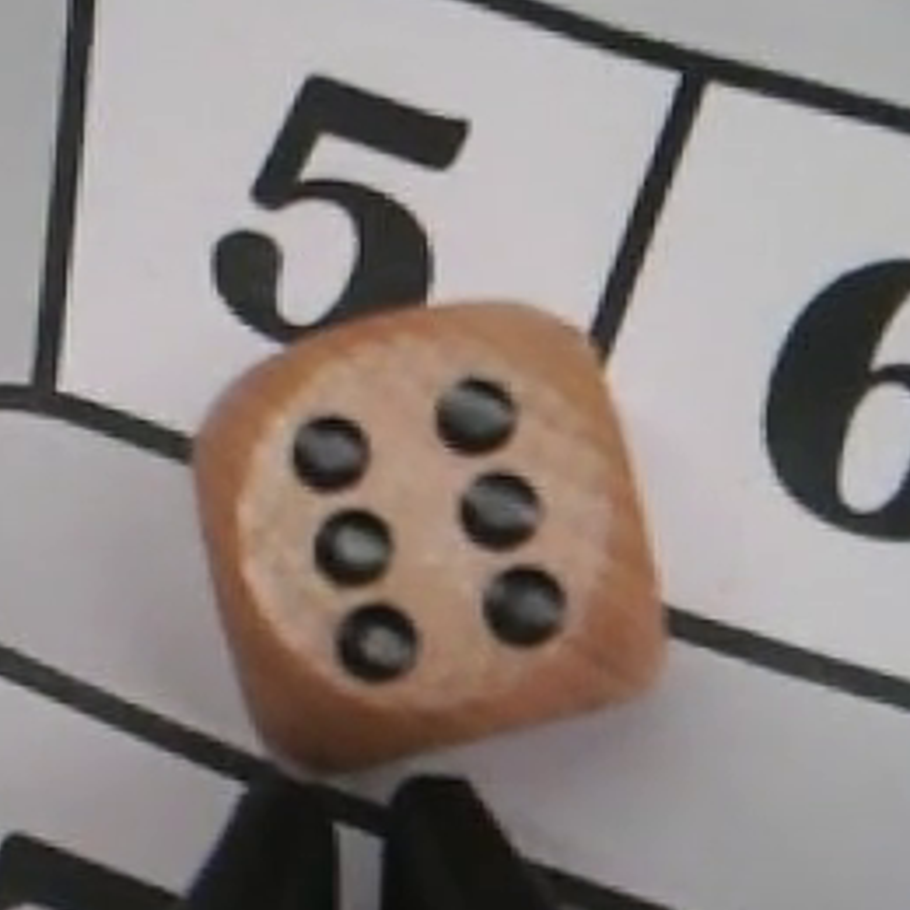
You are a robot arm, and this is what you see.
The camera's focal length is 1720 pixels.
Give your best guess for how wide the die is.
about 1.1 in
How far away does the die sit from the point where this was shot?
about 4.5 in
